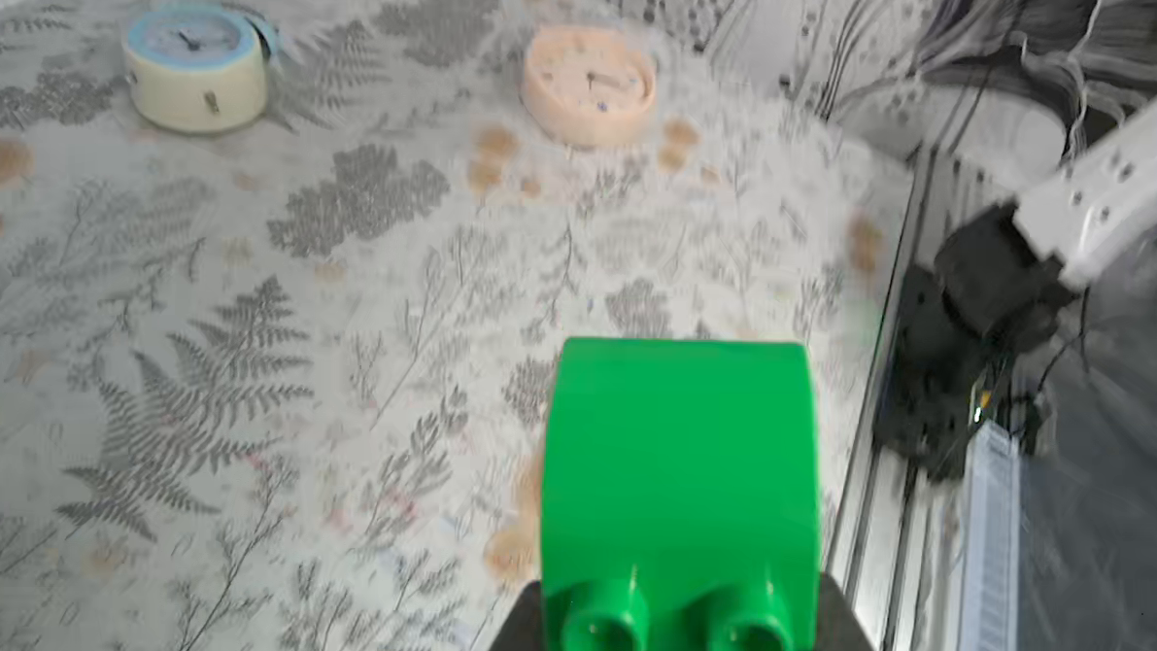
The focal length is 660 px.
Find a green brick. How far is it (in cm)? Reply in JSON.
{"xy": [679, 498], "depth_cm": 7.3}
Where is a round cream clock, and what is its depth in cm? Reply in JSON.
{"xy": [589, 77], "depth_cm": 63.7}
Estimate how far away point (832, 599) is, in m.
0.09
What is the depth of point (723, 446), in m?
0.08
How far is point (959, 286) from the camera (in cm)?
46.6
